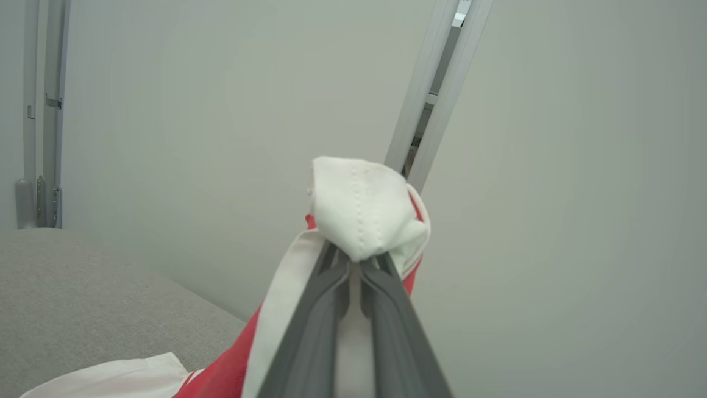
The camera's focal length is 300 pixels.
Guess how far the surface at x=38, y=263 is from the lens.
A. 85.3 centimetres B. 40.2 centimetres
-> B
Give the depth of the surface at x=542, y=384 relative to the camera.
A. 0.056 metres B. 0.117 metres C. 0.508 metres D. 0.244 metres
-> C
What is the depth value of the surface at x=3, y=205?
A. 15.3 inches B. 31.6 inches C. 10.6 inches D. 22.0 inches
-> B
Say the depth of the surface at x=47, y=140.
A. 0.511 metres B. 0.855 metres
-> B
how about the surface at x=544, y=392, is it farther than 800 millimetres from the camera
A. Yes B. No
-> B
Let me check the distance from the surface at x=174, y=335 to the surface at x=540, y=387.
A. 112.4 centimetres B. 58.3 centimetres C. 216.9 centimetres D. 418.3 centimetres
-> B
